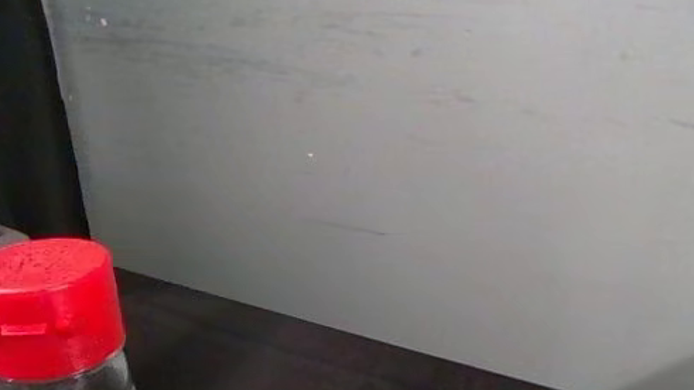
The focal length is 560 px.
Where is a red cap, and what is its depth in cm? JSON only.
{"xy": [40, 294], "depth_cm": 11.3}
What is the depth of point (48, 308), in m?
0.114
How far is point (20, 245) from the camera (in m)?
0.129
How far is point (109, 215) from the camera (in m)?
0.894
